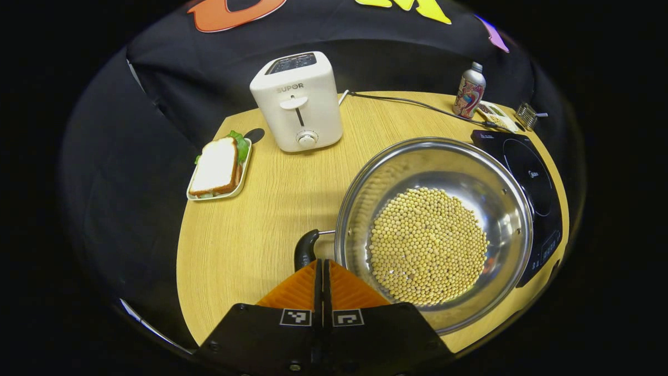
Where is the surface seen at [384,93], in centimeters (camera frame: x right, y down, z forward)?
(13.1, -27.5, 38.4)

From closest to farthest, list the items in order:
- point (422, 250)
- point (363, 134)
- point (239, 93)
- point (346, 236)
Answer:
point (346, 236) < point (422, 250) < point (363, 134) < point (239, 93)

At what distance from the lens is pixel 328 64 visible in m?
0.19

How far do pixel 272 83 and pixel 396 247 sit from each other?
276mm

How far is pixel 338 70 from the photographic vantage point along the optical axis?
1.198 ft

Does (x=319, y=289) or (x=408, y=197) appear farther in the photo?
(x=408, y=197)

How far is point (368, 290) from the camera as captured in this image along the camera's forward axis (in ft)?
0.30

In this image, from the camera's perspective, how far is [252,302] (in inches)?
7.00

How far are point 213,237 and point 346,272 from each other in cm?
24.1

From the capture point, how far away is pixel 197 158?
0.28 metres

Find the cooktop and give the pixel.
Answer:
(527, 181)

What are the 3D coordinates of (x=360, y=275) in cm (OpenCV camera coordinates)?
(3.0, 10.9, 17.2)

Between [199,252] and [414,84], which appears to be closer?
[199,252]

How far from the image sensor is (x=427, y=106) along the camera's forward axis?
0.34 metres

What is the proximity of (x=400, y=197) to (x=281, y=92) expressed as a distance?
21.9 centimetres

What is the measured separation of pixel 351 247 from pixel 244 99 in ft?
1.66

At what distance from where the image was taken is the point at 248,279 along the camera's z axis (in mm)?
197

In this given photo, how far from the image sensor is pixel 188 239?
23.3cm
